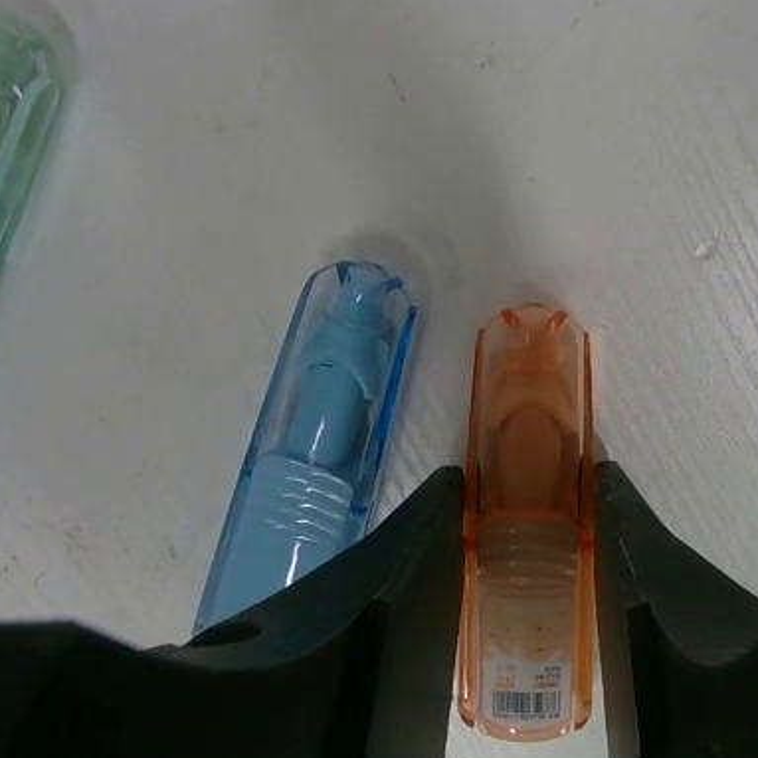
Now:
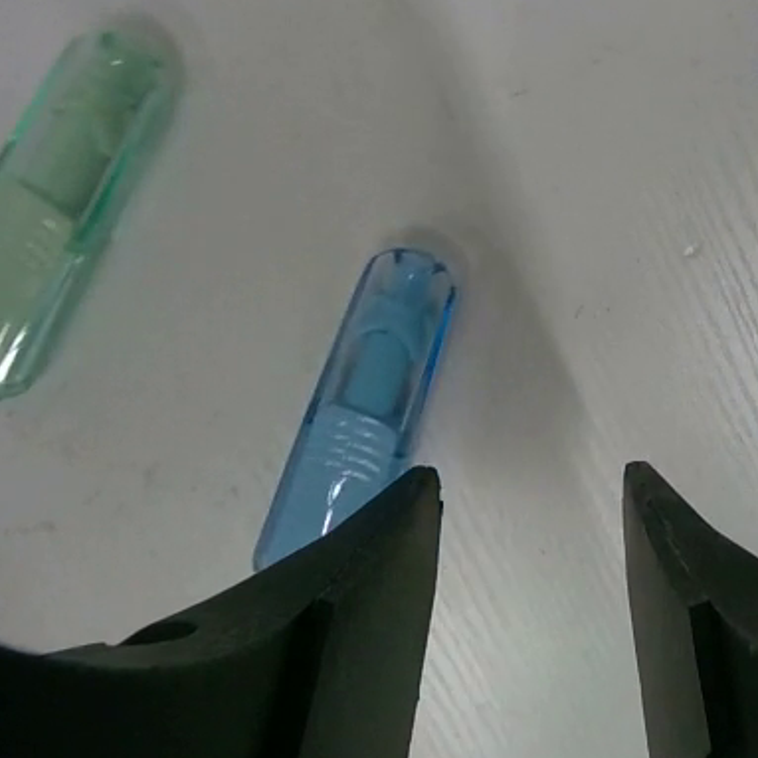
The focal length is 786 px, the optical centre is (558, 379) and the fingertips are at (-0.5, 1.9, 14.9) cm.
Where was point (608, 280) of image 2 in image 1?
[603, 289]
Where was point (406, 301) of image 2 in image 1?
[356, 327]
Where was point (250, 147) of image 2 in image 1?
[160, 144]
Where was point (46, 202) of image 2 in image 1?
out of view
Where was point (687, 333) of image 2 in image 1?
[703, 350]
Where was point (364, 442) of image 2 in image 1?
[314, 499]
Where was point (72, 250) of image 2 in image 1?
out of view
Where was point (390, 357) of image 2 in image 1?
[340, 395]
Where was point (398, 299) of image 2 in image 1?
[346, 325]
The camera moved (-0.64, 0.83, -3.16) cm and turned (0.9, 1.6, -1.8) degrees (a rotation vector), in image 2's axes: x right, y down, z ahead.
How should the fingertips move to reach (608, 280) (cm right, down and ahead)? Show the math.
In image 1: (603, 289)
Lens distortion: small
Corrected for the turn = (603, 289) rotated by (-0.9, -1.6, 1.8) degrees = (584, 303)
Shift in x = 584 - 608 = -24 px
Pixels from centre = 584 - 558 = 26 px
Depth = (focal length · move right - pixels from centre · move ahead) / shift = (786 · (-0.64) - 26 · (-3.16)) / (-24) = (-503.04 - (-82.16)) / (-24) = -420.88 / (-24) = 17.5 cm
Right of the camera = (x - centre x) · depth / focal length = (608 - 558) · 17.5 / 786 = 1.1 cm
Down from the camera = (y - centre y) · depth / focal length = (280 - 379) · 17.5 / 786 = -2.2 cm
From the fingertips = (right, down, depth) - fingertips = (1.1, -2.2, 17.5) - (-0.5, 1.9, 14.9) = (1.6, -4.1, 2.6) cm
Is that point where the fingertips would close? no
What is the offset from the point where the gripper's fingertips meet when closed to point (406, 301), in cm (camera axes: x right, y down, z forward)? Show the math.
In image 1: (356, 327)
Lens distortion: small
Corrected for the turn = (356, 327) rotated by (-0.9, -1.6, 1.8) degrees = (334, 332)
Shift in x = 334 - 406 = -72 px
Pixels from centre = 334 - 558 = -224 px
Depth = (focal length · move right - pixels from centre · move ahead) / shift = (786 · (-0.64) - (-224) · (-3.16)) / (-72) = (-503.04 - 707.84) / (-72) = -1210.88 / (-72) = 16.8 cm
Right of the camera = (x - centre x) · depth / focal length = (406 - 558) · 16.8 / 786 = -3.2 cm
Down from the camera = (y - centre y) · depth / focal length = (301 - 379) · 16.8 / 786 = -1.7 cm
From the fingertips = (right, down, depth) - fingertips = (-3.2, -1.7, 16.8) - (-0.5, 1.9, 14.9) = (-2.7, -3.6, 1.9) cm
Is that point where the fingertips would close? no
